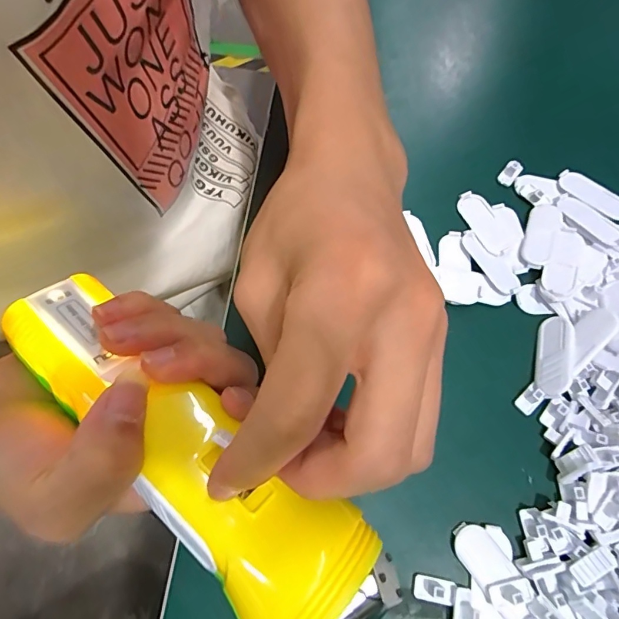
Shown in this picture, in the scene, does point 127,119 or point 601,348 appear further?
point 601,348

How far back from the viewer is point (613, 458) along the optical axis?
0.759ft

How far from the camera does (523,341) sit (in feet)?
0.897

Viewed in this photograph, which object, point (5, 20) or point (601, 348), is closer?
point (5, 20)

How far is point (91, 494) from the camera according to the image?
0.140 meters

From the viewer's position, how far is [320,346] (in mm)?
119

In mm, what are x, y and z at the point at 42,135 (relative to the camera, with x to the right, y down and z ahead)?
(-114, -74, 195)

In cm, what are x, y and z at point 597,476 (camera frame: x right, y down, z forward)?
(14.6, 8.5, 23.2)

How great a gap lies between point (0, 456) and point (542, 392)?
253mm

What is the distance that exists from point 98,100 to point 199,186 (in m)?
0.153

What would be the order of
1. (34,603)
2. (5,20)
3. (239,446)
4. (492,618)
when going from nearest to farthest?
(239,446) < (5,20) < (492,618) < (34,603)

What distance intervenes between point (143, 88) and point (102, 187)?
5.4cm

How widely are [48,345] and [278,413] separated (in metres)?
0.104

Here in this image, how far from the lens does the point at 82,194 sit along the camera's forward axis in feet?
0.751

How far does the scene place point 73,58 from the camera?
185 millimetres

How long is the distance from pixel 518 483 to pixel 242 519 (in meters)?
0.165

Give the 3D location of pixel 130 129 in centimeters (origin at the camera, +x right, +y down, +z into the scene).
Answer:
(-9.1, -9.1, 23.2)

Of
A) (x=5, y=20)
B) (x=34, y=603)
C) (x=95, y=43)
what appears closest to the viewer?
(x=5, y=20)

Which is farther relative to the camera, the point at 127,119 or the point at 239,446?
the point at 127,119

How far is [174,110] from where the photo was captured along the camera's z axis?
0.267 m

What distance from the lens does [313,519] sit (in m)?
0.150

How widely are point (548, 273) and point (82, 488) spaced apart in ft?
0.882

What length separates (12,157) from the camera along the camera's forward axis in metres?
0.191
